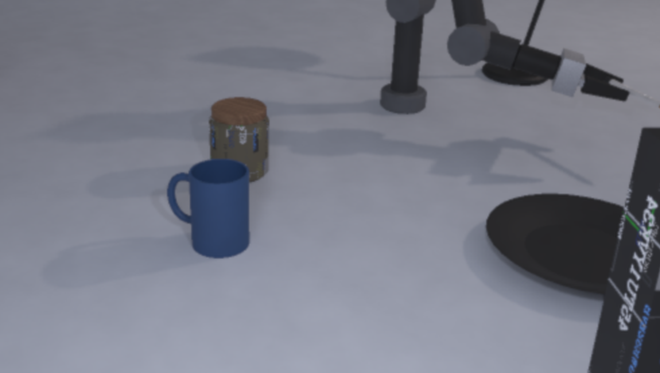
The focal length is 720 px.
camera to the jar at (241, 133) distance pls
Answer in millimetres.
995 mm
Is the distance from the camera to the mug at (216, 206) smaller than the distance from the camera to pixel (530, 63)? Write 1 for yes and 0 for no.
1
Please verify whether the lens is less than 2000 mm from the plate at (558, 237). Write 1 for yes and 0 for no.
1
